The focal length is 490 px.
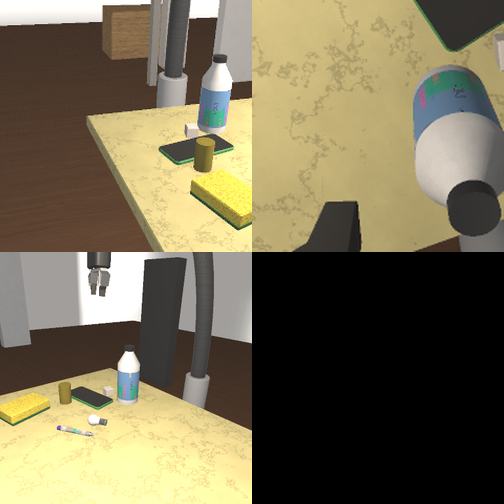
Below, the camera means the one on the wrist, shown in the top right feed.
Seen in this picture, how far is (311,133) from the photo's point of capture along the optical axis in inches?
17.96

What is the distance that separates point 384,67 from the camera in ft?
1.396

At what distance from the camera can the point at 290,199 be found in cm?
48.7

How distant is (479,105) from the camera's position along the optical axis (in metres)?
0.344

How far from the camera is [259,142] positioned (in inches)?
18.20

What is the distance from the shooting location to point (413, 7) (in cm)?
40.2

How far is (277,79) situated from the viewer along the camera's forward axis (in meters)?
0.435
